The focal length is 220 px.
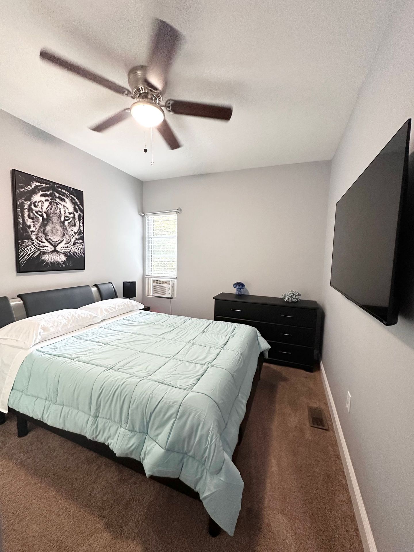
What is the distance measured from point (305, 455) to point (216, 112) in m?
2.69

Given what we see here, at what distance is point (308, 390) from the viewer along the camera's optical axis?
95.7 inches

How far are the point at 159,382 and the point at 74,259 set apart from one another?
2299 millimetres

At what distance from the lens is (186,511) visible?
126 cm

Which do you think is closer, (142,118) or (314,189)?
(142,118)

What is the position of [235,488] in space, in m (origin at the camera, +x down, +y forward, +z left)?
(1.03, 1.05, -0.14)

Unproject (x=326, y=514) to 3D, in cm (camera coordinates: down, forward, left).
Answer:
(139, 126, -69)

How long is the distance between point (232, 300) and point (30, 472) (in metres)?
2.51

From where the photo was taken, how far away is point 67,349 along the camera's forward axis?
180 centimetres

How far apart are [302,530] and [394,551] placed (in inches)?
19.5

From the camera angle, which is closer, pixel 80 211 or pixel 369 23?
pixel 369 23

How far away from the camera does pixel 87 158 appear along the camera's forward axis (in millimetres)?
3023

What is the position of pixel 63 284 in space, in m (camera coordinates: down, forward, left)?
(0.11, 2.81, 1.86)

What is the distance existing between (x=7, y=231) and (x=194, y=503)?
2.85 metres

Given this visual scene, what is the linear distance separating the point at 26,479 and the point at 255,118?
3443 millimetres

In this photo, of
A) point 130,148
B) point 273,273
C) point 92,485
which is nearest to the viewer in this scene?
point 92,485

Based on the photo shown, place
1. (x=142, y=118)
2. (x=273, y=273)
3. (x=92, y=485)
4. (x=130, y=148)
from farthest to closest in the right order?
1. (x=273, y=273)
2. (x=130, y=148)
3. (x=142, y=118)
4. (x=92, y=485)

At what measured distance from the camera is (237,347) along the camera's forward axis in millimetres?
1895

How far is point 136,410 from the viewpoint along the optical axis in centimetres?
124

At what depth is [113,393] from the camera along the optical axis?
4.36ft

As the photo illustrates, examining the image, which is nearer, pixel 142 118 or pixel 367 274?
pixel 367 274

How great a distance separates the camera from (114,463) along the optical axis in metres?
1.55

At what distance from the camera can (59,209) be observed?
268 centimetres
